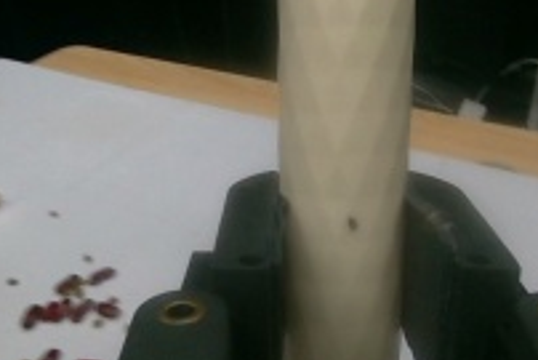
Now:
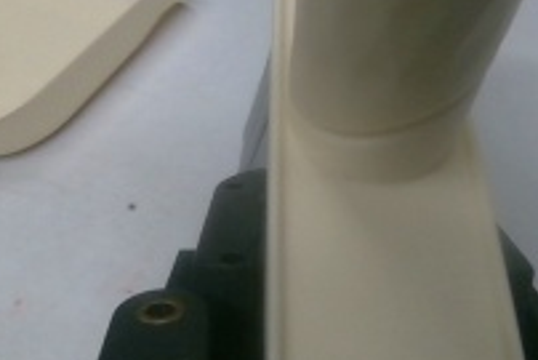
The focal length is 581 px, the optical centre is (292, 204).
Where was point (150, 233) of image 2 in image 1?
out of view
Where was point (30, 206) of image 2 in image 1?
out of view
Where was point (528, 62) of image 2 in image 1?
[145, 249]
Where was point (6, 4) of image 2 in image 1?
out of view
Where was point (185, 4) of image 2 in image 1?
out of view
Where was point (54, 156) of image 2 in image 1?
out of view
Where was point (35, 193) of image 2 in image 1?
out of view
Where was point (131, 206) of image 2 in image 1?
out of view
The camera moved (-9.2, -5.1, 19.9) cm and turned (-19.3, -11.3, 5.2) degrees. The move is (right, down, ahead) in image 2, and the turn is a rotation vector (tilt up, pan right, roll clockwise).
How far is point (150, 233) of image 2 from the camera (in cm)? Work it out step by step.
In image 1: out of view, so can't triangulate
Estimated depth ~ 17.4 cm
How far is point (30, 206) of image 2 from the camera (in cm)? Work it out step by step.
In image 1: out of view, so can't triangulate
Estimated depth ~ 19.5 cm
